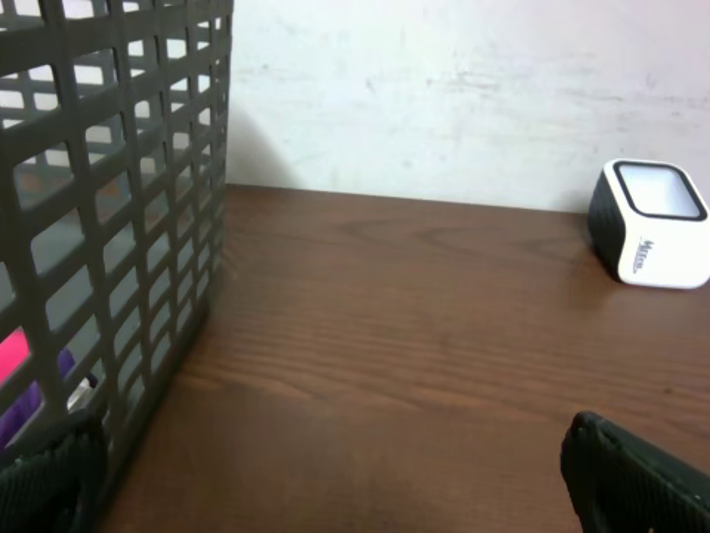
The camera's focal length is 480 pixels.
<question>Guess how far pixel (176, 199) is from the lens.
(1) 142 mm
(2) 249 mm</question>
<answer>2</answer>
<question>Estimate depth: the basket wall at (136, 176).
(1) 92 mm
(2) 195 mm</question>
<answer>2</answer>
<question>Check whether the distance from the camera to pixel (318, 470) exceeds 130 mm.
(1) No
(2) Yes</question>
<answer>2</answer>
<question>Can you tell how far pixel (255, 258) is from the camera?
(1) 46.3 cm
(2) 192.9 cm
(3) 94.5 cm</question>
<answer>1</answer>
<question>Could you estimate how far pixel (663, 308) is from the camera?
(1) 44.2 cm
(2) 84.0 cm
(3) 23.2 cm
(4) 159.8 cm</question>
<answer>1</answer>
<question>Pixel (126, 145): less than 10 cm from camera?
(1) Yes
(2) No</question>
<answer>2</answer>
